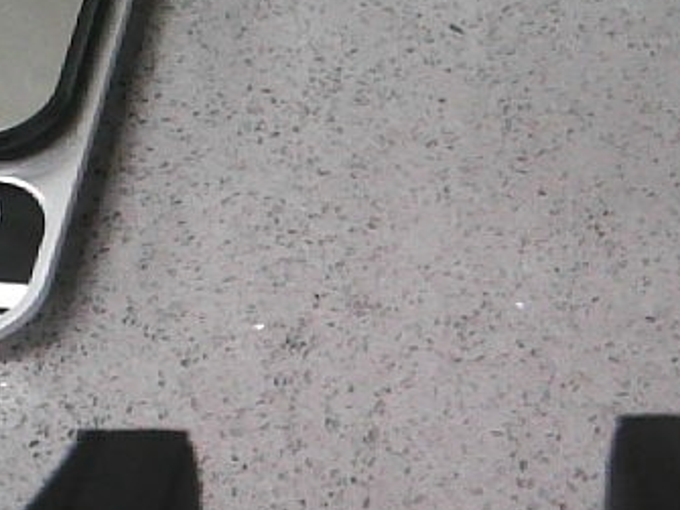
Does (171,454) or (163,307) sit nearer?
(171,454)

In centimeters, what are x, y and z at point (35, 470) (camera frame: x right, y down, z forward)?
(-8.1, 5.7, 27.3)

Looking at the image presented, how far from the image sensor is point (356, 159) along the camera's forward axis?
1.064 feet

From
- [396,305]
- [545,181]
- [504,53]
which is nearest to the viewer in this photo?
[396,305]

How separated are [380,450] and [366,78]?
0.133 metres

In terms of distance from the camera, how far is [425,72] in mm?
343

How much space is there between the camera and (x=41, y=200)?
29.0 cm

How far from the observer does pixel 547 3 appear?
1.182 ft

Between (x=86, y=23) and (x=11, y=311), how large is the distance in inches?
3.87

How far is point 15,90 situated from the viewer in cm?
29.4

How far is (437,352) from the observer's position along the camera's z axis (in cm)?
28.8

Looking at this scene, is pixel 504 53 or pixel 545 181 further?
pixel 504 53

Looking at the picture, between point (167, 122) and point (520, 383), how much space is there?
143 mm

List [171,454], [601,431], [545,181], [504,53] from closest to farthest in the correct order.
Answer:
[171,454], [601,431], [545,181], [504,53]

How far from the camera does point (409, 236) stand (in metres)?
0.308

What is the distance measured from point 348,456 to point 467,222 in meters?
0.084

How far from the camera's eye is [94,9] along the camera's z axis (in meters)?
0.320

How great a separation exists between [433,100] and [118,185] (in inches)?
4.24

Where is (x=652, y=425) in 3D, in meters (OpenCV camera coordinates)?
(0.037, 0.020, 0.117)

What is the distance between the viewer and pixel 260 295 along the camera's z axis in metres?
0.298

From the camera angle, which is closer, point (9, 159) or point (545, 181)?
point (9, 159)

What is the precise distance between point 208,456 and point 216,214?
78 mm

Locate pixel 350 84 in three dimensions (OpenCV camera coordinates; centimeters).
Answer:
(0.3, -5.8, 34.1)
